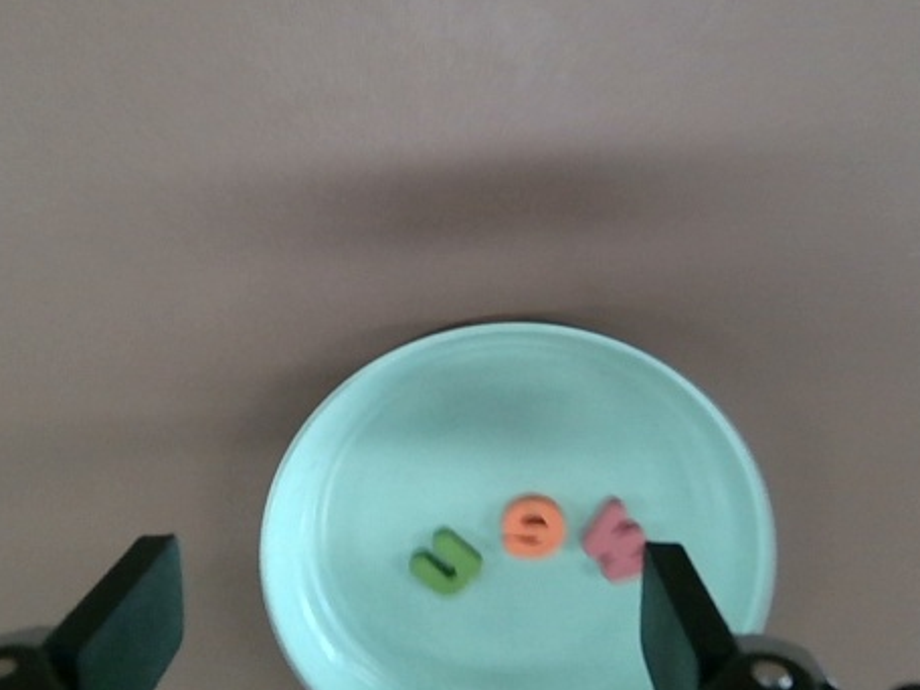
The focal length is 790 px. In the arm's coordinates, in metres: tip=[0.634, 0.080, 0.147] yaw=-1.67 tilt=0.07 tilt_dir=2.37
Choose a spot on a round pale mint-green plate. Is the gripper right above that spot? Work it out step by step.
Round pale mint-green plate: at (472, 419)
Spot straight below the gripper: (454, 362)
Gap right in the image ≈ 0.006 m
Gap up in the image ≈ -0.024 m
Image right, in the arm's axes = (cos(yaw), sin(yaw)) = (cos(-1.67), sin(-1.67)) = (-0.099, -0.995)
Image up, in the arm's axes = (-sin(yaw), cos(yaw)) = (0.995, -0.099)
Move = gap right × image right + gap up × image up = 0.006 × (-0.099, -0.995) + (-0.024) × (0.995, -0.099) = (-0.024, -0.004) m
Target = tip + move = (0.634, 0.080) + (-0.024, -0.004) = (0.610, 0.076) m
Length of the move = √((-0.024)² + (-0.004)²) = 0.024 m
Lined up (within 0.02 m)? 0.024 ≥ 0.02, so no
